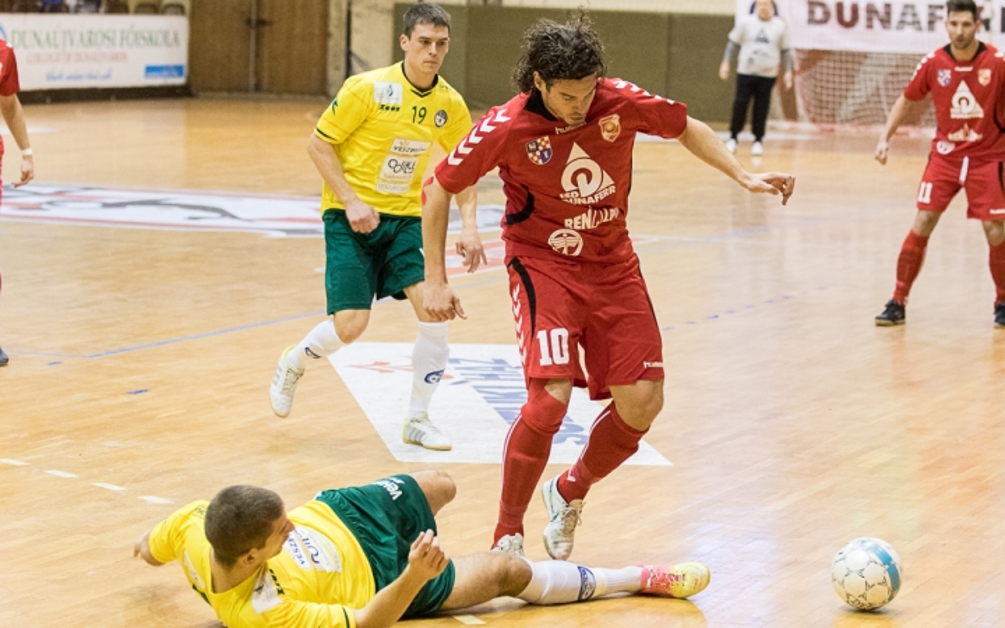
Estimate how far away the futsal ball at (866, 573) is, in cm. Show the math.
Opposite edges: (866, 537), (866, 610)
Physical size ≈ 23.5 cm
Apparent size = 610 − 537 = 73 px
Focal length ≈ 3050 px
Depth = focal length × physical size / apparent size = 3050 × 23.5 / 73 = 981.8 cm
